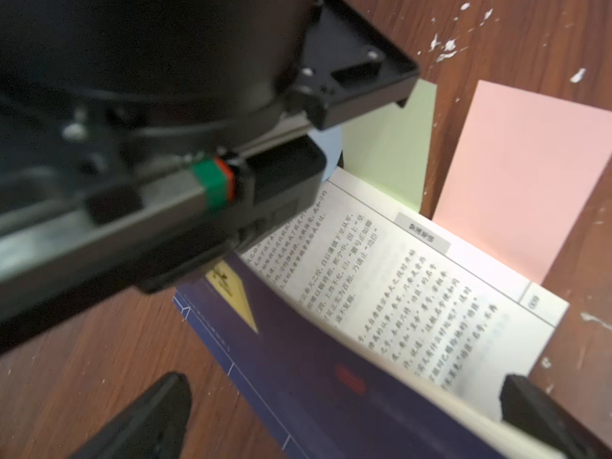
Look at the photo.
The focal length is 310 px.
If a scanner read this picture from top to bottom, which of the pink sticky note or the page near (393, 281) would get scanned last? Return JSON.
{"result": "the page"}
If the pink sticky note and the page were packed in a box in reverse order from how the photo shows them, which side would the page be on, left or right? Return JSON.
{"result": "right"}
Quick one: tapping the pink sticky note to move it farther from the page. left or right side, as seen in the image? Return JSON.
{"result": "left"}
